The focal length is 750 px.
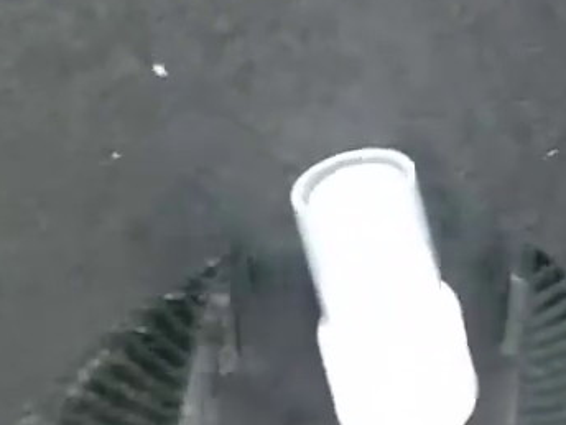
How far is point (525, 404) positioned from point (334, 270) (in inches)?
1.25

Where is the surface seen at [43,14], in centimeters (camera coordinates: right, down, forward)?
(-3.0, -2.5, 9.6)

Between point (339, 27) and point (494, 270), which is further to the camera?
point (494, 270)

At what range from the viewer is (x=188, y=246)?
0.115 meters

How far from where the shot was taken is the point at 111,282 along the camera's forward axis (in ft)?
0.381

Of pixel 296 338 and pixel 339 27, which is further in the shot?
pixel 296 338

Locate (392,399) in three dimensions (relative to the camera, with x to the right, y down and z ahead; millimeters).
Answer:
(15, 26, 105)

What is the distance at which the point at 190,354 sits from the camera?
103 millimetres

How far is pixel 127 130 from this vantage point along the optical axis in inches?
4.12

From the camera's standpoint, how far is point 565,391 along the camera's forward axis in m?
0.091

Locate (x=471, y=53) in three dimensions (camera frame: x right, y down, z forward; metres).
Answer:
(0.027, -0.023, 0.105)

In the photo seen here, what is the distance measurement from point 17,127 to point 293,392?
64 millimetres

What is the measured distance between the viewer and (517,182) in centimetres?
11.6

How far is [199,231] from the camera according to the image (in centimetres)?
11.4

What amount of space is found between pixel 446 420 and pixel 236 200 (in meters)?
0.044

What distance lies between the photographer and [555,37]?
10.5cm

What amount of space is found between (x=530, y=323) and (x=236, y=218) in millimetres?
45

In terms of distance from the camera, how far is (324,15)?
100 mm

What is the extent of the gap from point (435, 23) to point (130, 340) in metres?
0.060
